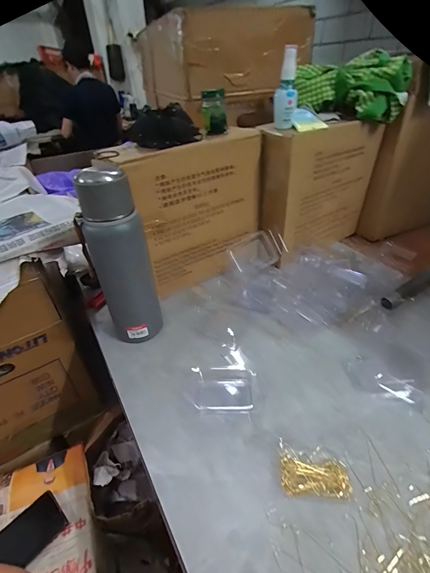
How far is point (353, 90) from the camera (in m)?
0.542
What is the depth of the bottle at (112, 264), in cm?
44.8
